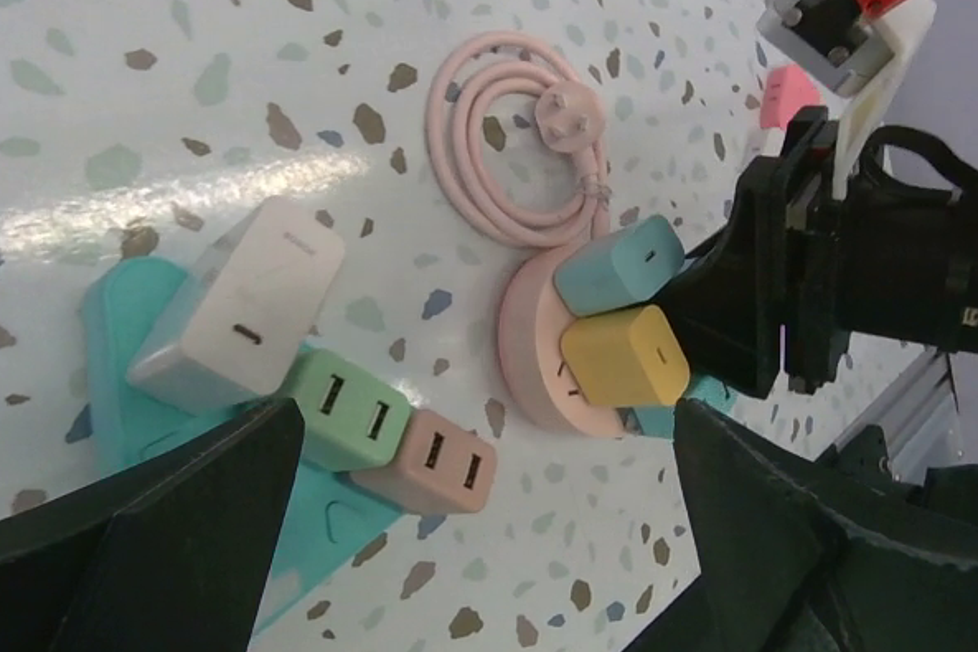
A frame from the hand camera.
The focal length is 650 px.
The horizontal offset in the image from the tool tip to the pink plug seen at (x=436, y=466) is 2.0cm left.
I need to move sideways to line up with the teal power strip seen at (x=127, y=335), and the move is 11.1cm left.
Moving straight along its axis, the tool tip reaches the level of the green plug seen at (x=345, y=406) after 2.8cm.
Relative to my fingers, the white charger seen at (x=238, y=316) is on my left.
